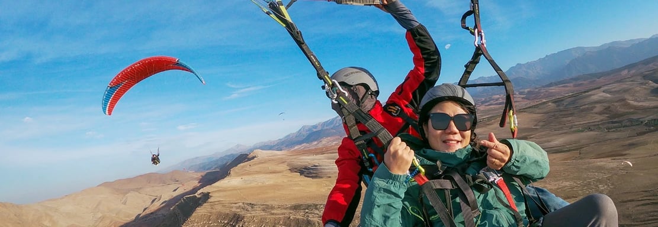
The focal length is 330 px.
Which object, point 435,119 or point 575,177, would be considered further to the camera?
point 575,177

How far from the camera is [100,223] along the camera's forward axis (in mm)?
27656

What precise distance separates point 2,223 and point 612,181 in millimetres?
39237

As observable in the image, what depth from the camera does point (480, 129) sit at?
91.6 feet

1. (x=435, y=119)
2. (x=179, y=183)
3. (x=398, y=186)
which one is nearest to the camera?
(x=398, y=186)

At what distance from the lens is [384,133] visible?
2252 mm

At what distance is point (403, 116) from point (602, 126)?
2236cm

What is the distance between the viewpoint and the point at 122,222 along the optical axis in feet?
87.2

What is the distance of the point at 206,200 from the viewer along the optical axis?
52.3ft

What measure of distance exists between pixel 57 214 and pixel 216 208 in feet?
98.7

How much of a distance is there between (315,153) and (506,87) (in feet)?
139

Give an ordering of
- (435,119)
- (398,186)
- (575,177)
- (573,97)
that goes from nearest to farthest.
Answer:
(398,186) → (435,119) → (575,177) → (573,97)

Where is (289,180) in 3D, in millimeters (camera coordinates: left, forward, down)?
(2395, 19688, 4057)

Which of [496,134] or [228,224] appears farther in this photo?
[496,134]

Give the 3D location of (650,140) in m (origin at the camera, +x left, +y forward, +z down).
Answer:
(-10.85, 11.01, 0.91)

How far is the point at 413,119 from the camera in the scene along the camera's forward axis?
3201 millimetres

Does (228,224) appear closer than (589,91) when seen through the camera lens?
Yes

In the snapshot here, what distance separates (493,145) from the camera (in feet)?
6.35

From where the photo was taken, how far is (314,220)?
9.10 m

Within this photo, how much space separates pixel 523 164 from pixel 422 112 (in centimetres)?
74

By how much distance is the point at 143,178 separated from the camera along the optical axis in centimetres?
7881

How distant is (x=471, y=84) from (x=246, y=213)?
405 inches

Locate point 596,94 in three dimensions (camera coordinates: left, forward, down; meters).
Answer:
(-27.30, 33.34, -1.97)
